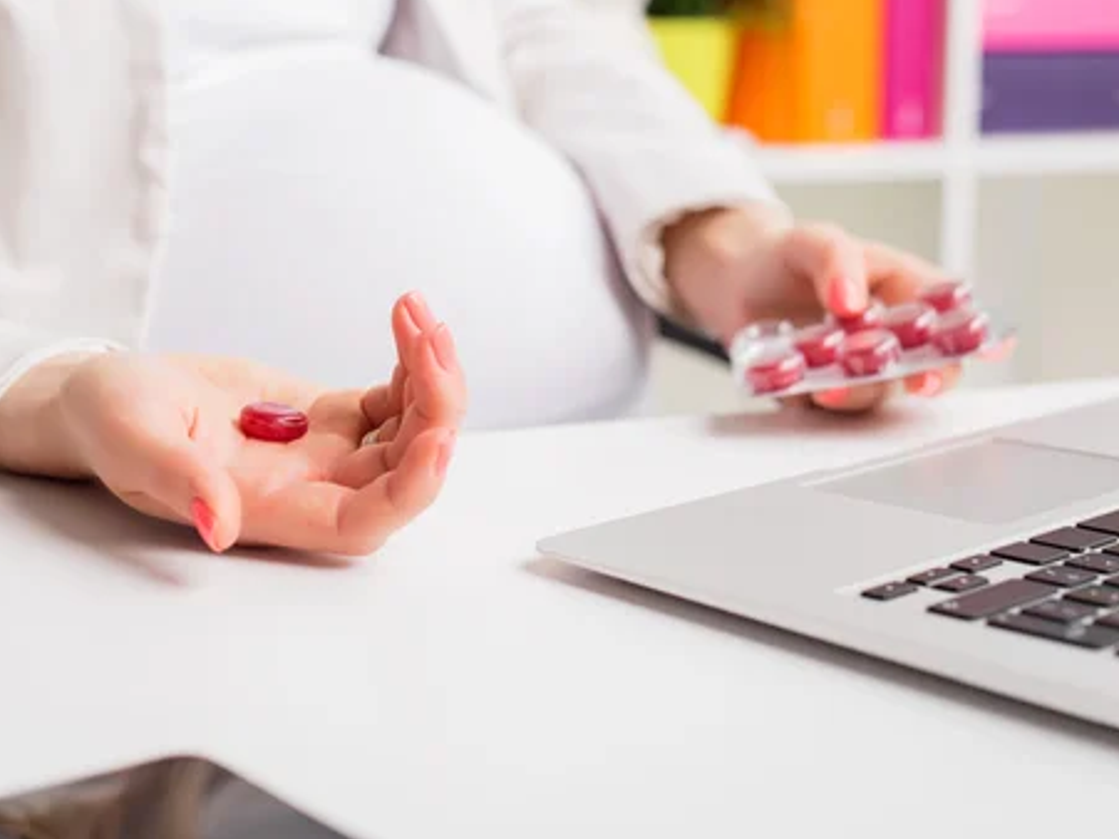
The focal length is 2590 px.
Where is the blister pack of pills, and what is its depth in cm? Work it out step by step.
Position in the image: (867, 343)
Opposite edges: (733, 368), (1013, 331)
Apparent span = √((1013 - 733)² + (368 - 331)²) = 282 px
Actual span ≈ 9.3 cm
Depth = focal length × actual span / apparent span = 2590 × 9.3 / 282 = 85.4 cm
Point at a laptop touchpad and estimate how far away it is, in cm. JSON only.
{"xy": [993, 480], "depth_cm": 72.3}
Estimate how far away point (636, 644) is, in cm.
62.3
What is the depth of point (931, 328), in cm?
85.7
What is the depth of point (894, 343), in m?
0.84
